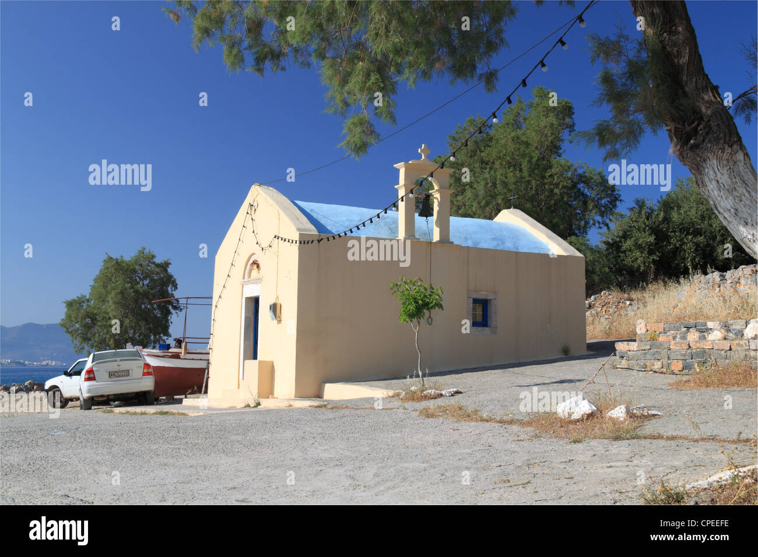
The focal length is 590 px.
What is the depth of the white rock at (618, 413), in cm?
764.8
